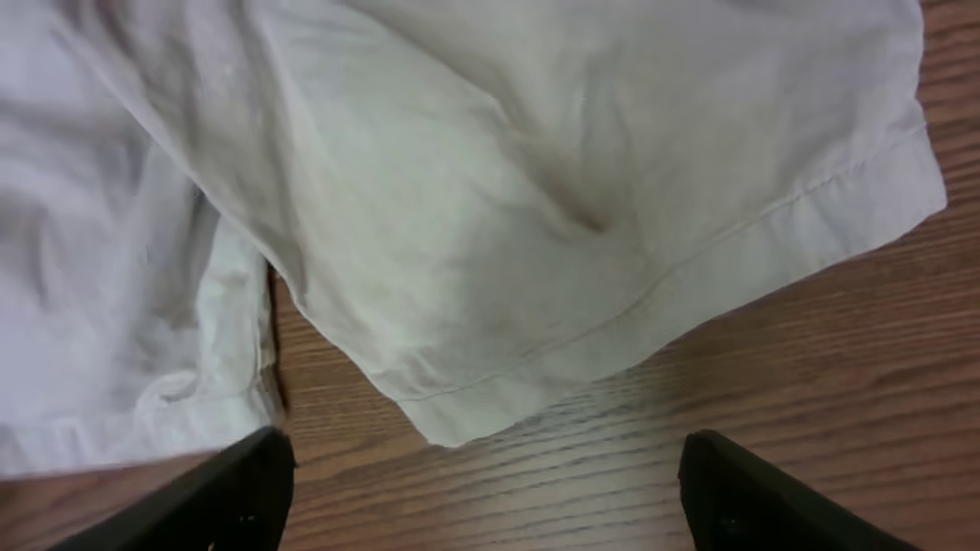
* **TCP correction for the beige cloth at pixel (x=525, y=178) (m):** right: 0.016, up: 0.022
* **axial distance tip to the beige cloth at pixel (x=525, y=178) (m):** 0.130
